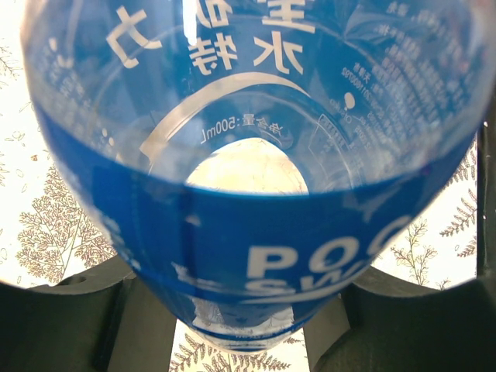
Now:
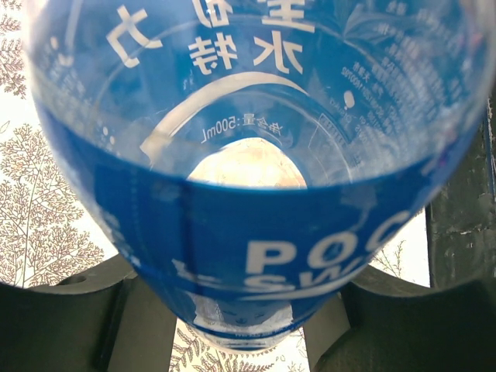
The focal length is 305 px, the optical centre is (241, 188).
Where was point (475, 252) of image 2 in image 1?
out of view
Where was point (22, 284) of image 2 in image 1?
[70, 251]
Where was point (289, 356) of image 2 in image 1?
out of view
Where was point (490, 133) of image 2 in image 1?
out of view
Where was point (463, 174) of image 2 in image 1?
out of view
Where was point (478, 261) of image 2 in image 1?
out of view
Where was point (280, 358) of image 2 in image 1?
out of view
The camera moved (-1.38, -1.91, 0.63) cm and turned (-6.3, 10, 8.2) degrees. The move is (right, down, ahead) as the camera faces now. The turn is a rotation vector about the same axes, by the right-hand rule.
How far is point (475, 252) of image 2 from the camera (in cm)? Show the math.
Match in image 1: out of view, so can't triangulate
Estimated depth ≈ 26.0 cm
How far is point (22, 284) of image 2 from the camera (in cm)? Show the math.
Match in image 1: (70, 251)
Lens distortion: small
Corrected for the turn = (70, 251) rotated by (6.3, -10, -8.2) degrees = (7, 252)
Disparity in y = 252 - 284 = -32 px
Pixels from centre = 252 - 188 = 64 px
Depth = (focal length * move down - pixels from centre * move ahead) / disparity = (305 * (-1.91) - 64 * 0.63) / (-32) = (-582.55 - 40.32) / (-32) = -622.87 / (-32) = 19.5 cm
